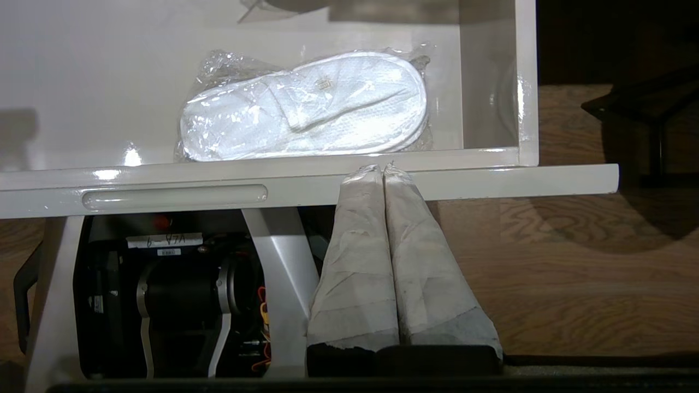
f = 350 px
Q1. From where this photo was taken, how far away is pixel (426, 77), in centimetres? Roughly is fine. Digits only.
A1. 40

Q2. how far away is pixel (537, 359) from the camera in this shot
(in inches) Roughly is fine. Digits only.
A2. 32

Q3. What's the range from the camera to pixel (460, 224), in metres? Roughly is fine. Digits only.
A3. 0.79

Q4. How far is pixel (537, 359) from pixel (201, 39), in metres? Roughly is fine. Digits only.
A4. 0.93

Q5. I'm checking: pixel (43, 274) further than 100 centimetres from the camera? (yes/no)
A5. No.

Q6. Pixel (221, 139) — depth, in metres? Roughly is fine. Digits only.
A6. 0.38

